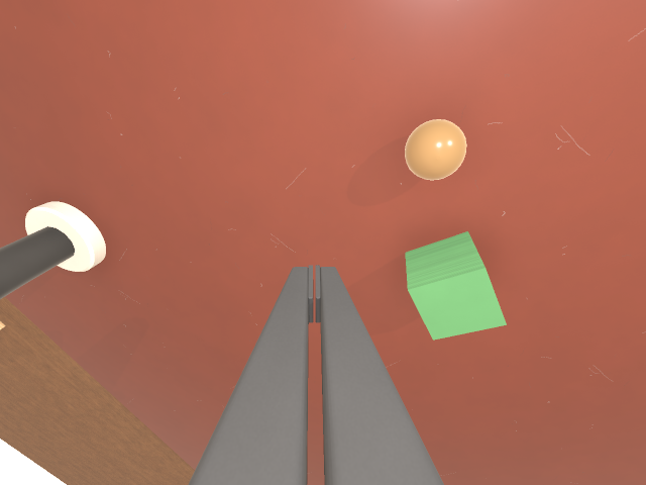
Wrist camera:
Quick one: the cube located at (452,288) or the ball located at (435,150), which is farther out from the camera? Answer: The cube is the farther one.
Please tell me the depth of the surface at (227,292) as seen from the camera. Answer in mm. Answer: About 366 mm from the camera.
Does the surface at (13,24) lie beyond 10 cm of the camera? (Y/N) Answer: Y.
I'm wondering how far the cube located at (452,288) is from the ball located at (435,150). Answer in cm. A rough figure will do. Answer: I'd say 11 cm.
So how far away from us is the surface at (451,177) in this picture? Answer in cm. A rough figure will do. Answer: About 25 cm from the camera.
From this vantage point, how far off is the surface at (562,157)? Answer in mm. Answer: It's roughly 222 mm from the lens.
